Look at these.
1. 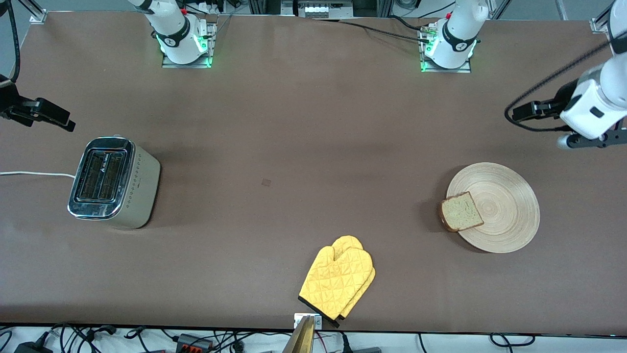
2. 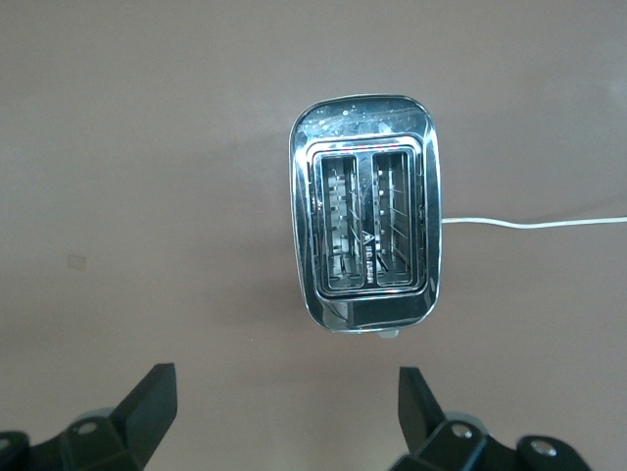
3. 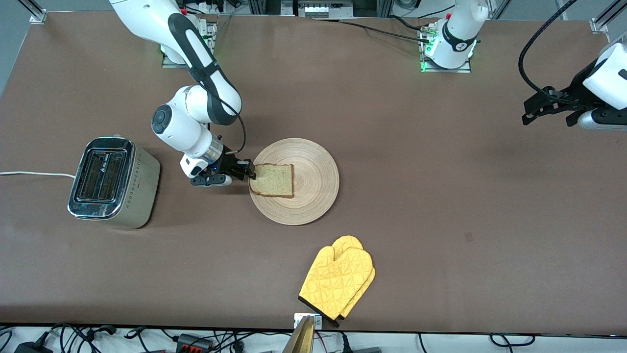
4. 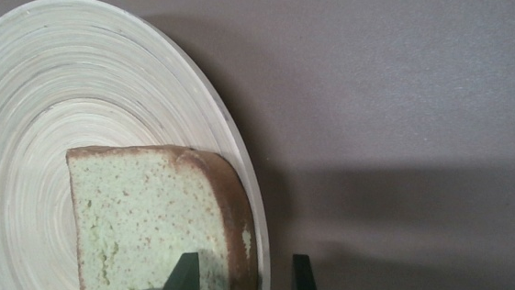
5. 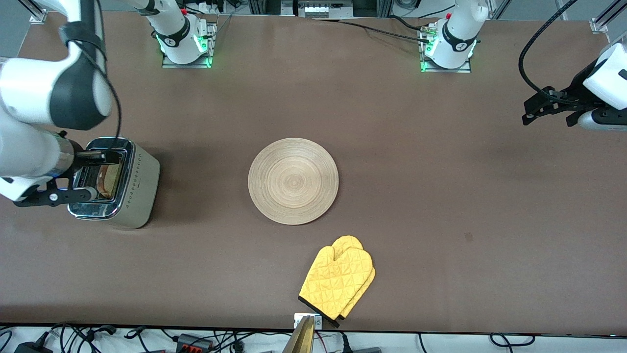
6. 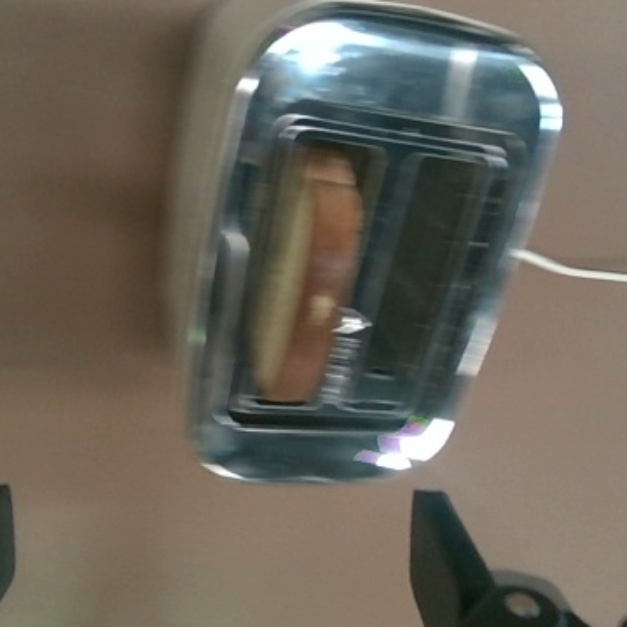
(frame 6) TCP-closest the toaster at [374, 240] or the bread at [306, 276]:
the bread
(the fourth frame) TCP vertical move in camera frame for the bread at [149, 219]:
up
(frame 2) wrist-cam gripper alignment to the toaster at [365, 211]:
65 millimeters right, 59 millimeters up
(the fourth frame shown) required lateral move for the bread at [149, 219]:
left
